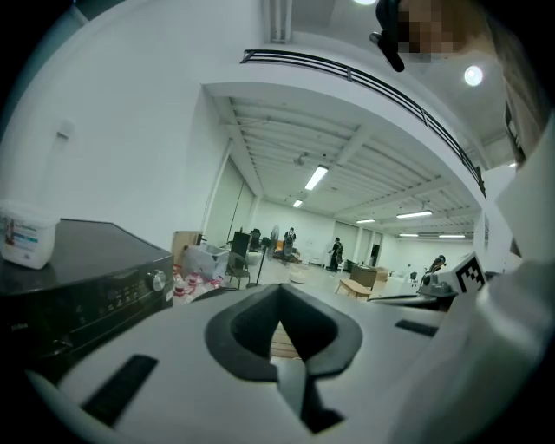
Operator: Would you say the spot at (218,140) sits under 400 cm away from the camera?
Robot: yes
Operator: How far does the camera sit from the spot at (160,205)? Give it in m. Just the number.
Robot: 1.052
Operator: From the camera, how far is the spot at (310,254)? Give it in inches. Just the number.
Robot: 193.3
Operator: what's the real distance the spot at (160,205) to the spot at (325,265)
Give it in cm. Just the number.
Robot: 515.8
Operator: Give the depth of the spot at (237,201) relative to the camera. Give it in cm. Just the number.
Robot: 369.6
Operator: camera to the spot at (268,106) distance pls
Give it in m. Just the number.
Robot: 1.453
